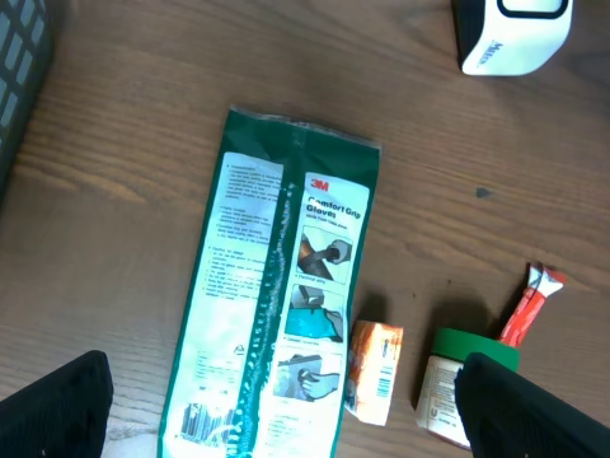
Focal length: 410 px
Turn the photo upside down with a half-turn. Is the green-lidded jar then to the left or right of the green glove package?
A. right
B. left
Answer:
B. left
To help a person at the camera spot the green-lidded jar, should I tell them it's left or right of the green glove package?
A. left
B. right
Answer:
B. right
